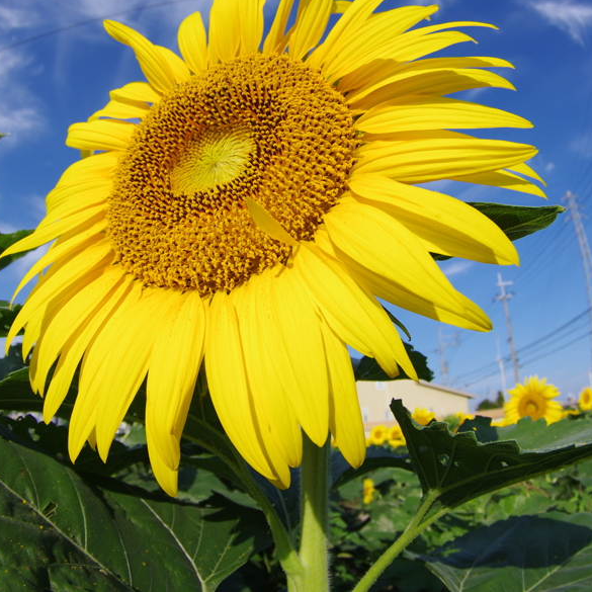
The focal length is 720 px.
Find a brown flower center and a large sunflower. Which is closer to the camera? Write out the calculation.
Brown flower center: pixel (227, 168), depth ≈ 35.7 cm
Large sunflower: pixel (264, 220), depth ≈ 30.3 cm
Compare the depths: 30.3 < 35.7
Closer to the camera: large sunflower
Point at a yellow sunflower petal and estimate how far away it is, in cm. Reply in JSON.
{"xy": [173, 387], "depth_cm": 28.7}
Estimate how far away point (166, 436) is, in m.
0.282
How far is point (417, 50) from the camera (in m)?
0.332
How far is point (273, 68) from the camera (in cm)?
36.7
